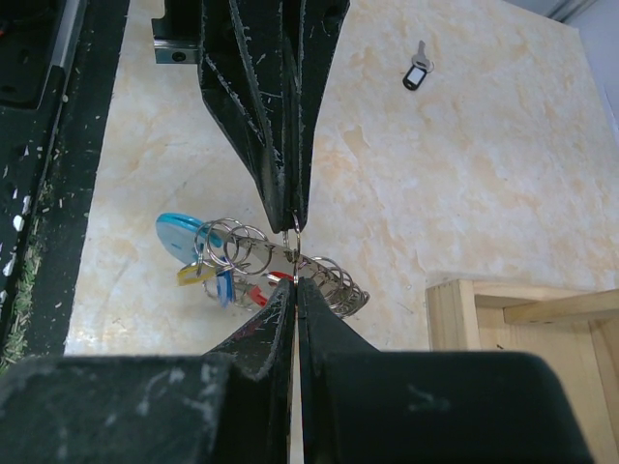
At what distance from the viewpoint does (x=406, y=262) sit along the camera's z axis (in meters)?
0.386

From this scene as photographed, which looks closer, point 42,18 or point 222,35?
point 222,35

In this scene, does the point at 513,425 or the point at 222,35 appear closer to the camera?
the point at 513,425

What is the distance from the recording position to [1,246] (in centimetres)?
27.1

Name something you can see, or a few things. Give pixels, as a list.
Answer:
- keyring [329, 280]

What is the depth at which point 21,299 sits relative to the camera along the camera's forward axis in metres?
0.273

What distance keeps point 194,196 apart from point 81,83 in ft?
0.491

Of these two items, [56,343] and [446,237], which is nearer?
[56,343]

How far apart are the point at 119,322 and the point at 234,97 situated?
209 mm

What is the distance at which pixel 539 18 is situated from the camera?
0.634m

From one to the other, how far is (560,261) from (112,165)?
0.506 meters

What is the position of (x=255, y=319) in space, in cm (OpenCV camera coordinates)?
(-1.4, 2.2, 10.1)

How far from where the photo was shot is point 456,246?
415mm

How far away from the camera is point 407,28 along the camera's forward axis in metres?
0.506

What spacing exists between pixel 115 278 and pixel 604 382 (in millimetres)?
507

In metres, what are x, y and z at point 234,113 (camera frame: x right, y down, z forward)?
(-0.034, -0.055, 0.172)

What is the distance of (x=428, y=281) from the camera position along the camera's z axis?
1.274 feet

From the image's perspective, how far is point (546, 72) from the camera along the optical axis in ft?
1.934
